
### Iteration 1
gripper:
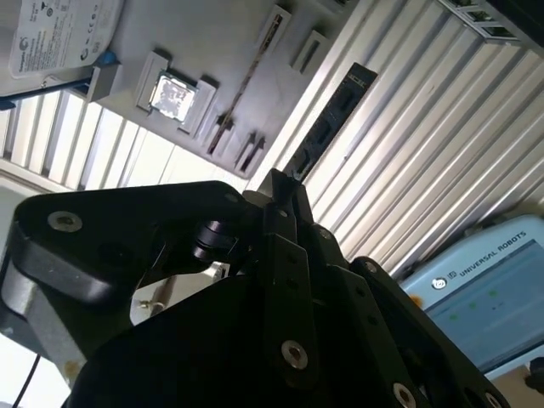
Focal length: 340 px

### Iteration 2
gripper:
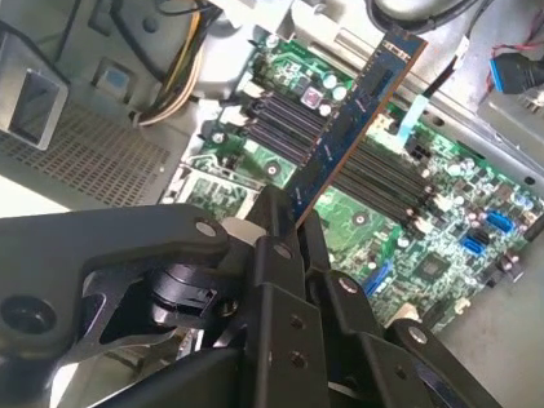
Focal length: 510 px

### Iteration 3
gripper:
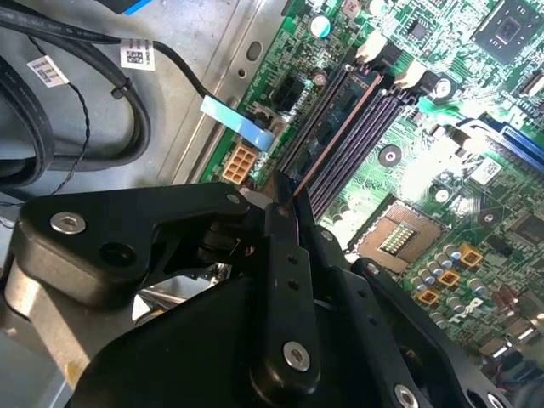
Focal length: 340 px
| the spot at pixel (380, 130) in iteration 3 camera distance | 6.4 in. |

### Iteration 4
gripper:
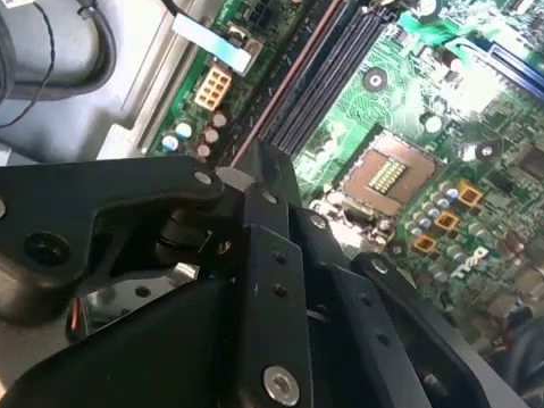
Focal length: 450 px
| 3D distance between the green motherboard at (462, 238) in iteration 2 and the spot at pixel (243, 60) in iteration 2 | 8.0 in. |
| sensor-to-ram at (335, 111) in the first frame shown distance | 5.5 in. |
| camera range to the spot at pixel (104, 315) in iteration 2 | 3.6 in. |
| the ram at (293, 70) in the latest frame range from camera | 7.3 in. |
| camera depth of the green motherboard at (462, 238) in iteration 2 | 14.9 in. |
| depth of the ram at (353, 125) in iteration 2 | 5.6 in. |
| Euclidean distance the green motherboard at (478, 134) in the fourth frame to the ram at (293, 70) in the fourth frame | 4.4 in. |
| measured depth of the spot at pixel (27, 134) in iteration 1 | 13.7 in. |
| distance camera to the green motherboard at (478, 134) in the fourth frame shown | 9.2 in. |
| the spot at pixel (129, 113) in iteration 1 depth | 12.8 in. |
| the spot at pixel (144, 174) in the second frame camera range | 11.0 in. |
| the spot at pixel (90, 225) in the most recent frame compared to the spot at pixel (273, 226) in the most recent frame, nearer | The spot at pixel (90, 225) in the most recent frame. |
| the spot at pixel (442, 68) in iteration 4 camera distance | 8.4 in. |
